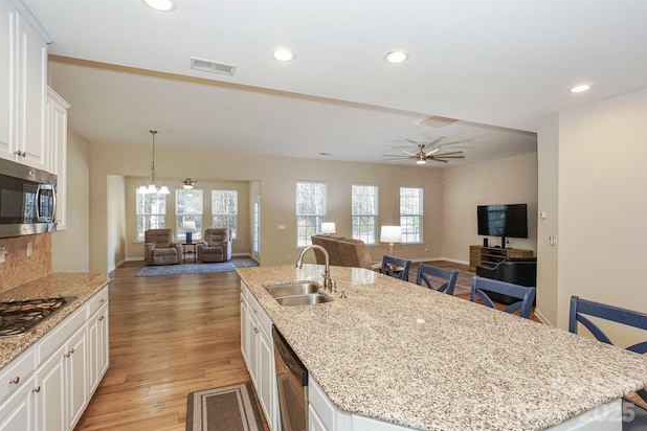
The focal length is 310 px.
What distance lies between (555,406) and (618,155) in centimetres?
347

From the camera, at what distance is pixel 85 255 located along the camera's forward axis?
6.06 m

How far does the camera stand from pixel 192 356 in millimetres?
3115

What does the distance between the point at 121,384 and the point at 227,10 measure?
291 centimetres

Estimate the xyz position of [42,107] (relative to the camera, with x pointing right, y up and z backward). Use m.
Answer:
(-1.83, 0.71, -2.05)

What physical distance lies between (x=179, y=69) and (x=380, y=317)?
2516 mm

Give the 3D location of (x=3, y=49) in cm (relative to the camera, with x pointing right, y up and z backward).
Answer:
(-170, 88, -167)

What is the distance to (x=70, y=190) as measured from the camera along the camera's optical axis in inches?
207

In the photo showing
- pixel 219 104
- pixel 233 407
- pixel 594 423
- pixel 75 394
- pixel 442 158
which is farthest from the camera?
pixel 442 158

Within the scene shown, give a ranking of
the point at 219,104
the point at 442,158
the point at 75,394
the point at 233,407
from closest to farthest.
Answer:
the point at 75,394
the point at 233,407
the point at 219,104
the point at 442,158

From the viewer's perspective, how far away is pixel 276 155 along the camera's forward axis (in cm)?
749

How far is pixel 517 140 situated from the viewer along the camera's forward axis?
6.06 metres

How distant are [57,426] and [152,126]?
14.6ft

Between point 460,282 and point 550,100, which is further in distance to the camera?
point 460,282

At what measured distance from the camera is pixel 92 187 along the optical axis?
20.6 ft

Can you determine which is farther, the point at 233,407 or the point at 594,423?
the point at 233,407

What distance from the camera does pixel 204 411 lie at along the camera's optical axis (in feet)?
7.38

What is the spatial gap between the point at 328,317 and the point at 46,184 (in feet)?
6.34

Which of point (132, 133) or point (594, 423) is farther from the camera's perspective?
point (132, 133)

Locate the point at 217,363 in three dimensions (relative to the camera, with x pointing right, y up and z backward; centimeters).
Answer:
(-100, -140, -296)

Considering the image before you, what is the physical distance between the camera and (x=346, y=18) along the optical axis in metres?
1.89

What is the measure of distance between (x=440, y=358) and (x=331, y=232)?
6221 mm

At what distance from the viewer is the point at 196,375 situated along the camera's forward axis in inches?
109
